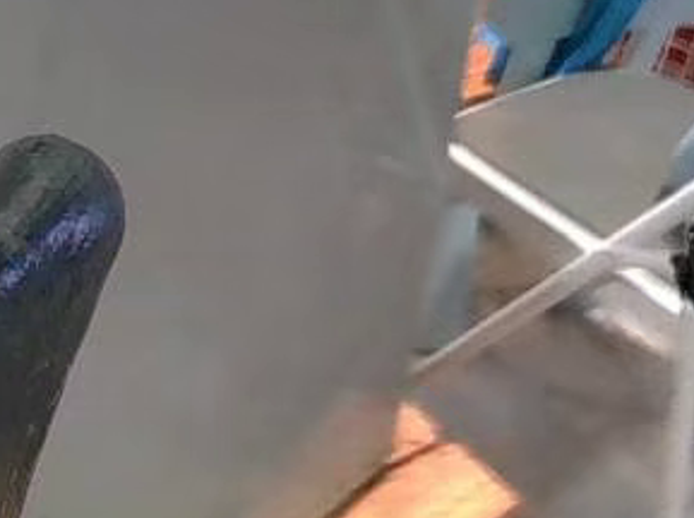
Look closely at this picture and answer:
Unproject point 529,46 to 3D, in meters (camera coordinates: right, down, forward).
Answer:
(0.196, -0.229, 1.037)

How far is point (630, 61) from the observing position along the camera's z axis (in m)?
1.112

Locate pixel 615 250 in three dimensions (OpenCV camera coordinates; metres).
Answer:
(0.221, -0.008, 0.807)

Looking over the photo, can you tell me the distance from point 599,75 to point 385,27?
0.572 meters

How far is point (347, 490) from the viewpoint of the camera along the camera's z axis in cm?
84.6

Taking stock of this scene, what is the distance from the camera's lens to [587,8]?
104.3 centimetres

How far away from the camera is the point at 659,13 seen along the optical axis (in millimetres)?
1089

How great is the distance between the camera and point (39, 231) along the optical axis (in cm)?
8.2

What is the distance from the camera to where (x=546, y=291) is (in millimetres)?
868

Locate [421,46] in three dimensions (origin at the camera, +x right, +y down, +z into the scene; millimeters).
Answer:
(47, -136, 615)

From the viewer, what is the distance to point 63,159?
0.100 m

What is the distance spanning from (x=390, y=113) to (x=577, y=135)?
39.9 centimetres

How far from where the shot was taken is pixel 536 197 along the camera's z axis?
2.900 feet

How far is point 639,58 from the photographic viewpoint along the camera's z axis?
1117 millimetres
